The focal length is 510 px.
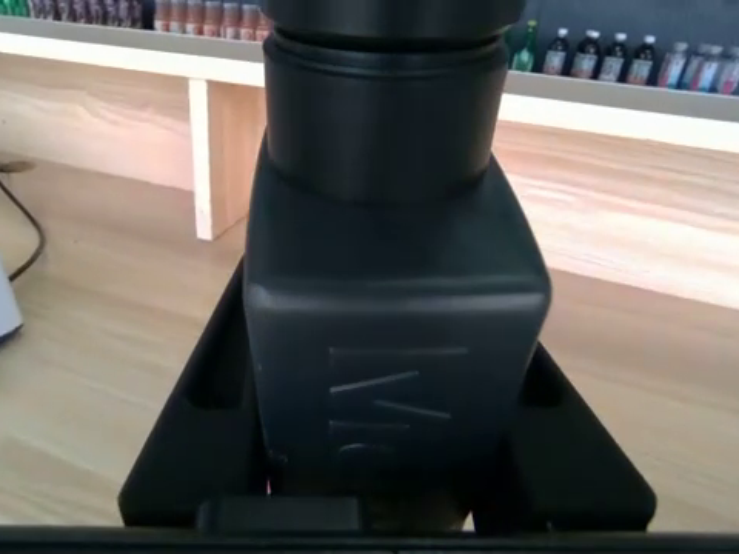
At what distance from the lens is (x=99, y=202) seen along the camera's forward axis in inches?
21.10

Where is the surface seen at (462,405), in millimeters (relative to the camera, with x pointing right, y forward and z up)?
(12, 69, -17)

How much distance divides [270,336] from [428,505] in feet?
0.152

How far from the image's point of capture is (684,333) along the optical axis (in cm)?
43.8

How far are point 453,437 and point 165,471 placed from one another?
40 mm

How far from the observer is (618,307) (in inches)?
18.07

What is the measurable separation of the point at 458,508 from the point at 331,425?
0.032 m

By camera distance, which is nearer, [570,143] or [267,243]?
[267,243]

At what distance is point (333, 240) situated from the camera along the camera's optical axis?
0.203 feet

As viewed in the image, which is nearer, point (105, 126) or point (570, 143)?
point (570, 143)

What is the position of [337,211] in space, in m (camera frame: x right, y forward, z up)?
(-0.004, 0.066, 0.009)

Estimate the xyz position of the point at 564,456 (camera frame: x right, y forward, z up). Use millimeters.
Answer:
(28, 75, -26)

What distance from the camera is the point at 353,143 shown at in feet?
0.203

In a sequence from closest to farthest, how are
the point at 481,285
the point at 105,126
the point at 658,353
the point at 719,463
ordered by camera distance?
the point at 481,285 → the point at 719,463 → the point at 658,353 → the point at 105,126

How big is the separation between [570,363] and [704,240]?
0.170 m

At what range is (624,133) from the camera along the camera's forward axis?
0.346m

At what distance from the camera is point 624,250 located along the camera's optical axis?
469 mm

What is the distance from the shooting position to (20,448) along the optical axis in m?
0.264

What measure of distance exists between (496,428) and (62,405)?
12.15 inches

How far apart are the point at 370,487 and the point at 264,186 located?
0.049 m

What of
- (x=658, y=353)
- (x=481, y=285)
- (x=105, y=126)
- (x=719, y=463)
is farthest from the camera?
(x=105, y=126)

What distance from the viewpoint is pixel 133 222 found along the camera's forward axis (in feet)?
1.656

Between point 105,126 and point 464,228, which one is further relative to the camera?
point 105,126
